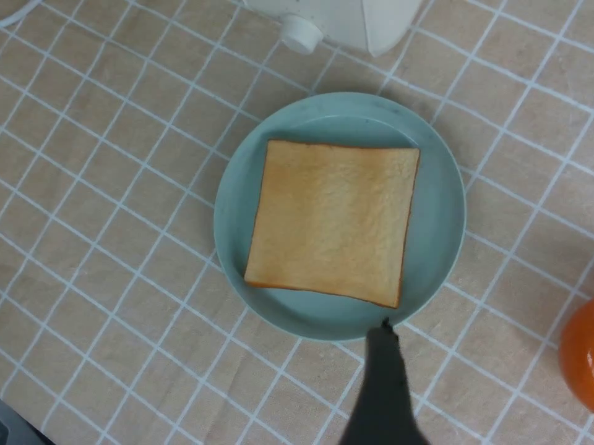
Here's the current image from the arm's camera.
lens-to-spot at pixel (477, 104) distance:
42.4 cm
the spot at pixel (41, 304) depth:
47.6 cm
the spot at pixel (227, 198) depth estimate:
44.2 cm
depth to the spot at pixel (369, 146):
43.0 cm
